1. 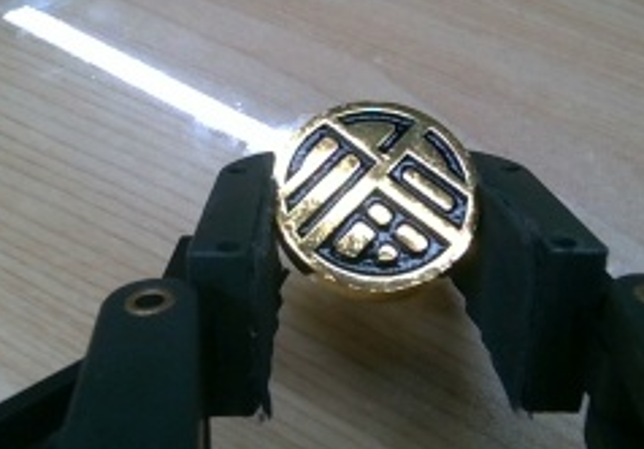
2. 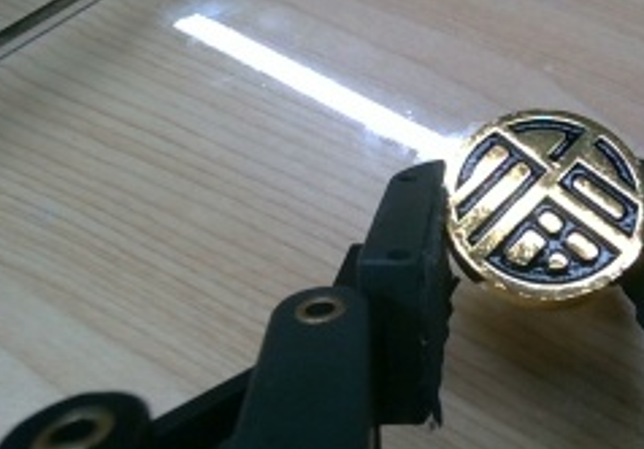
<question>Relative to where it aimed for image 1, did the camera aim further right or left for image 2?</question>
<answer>left</answer>
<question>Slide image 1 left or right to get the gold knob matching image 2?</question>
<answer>right</answer>
